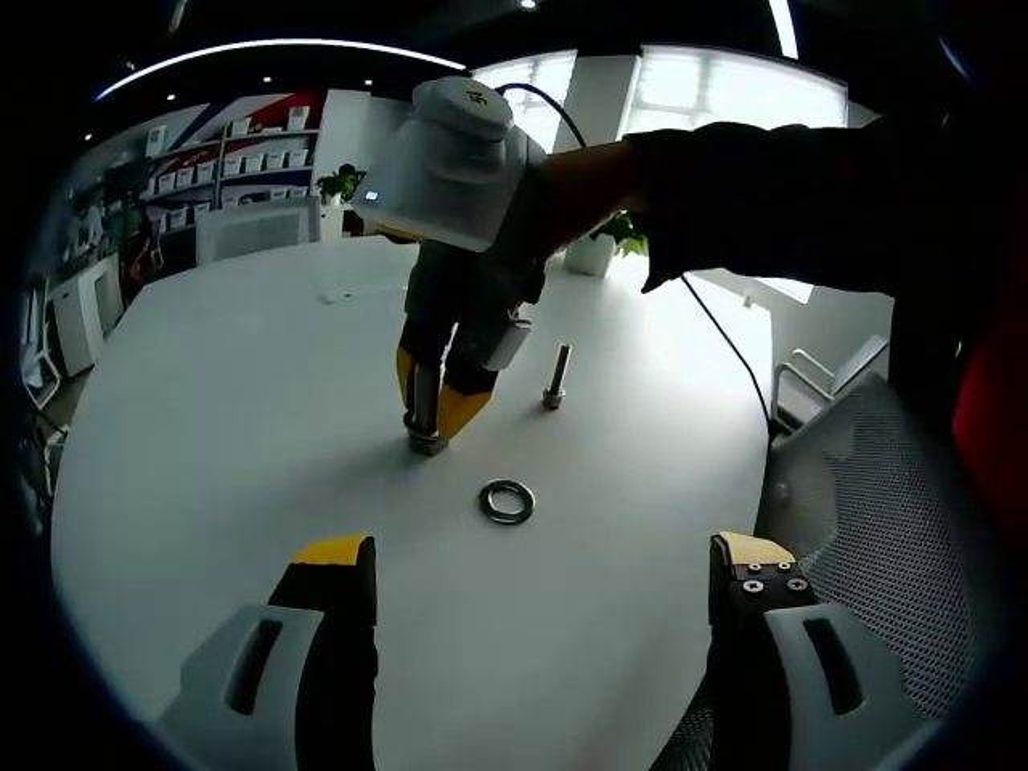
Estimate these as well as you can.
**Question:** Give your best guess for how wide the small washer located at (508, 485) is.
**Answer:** Best guess: 3.5 cm.

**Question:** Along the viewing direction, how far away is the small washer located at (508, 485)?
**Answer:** 22.3 cm or so.

